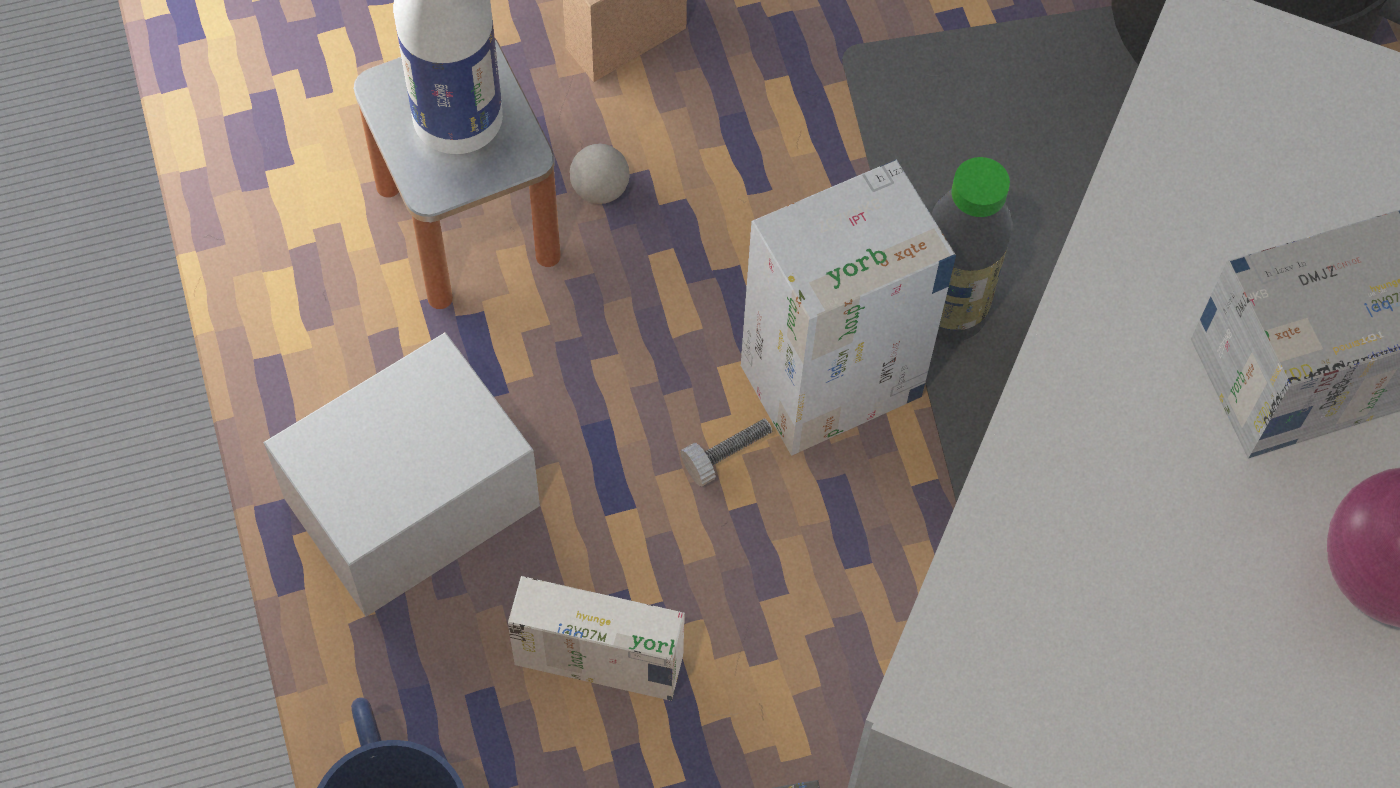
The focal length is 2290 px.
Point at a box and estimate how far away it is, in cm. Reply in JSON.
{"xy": [405, 473], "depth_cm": 122.7}
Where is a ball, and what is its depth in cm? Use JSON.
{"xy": [599, 173], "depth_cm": 136.3}
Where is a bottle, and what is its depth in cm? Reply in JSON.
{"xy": [974, 244], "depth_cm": 125.5}
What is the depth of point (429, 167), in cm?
127.1
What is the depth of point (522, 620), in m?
1.203
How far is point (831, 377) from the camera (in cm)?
124.9
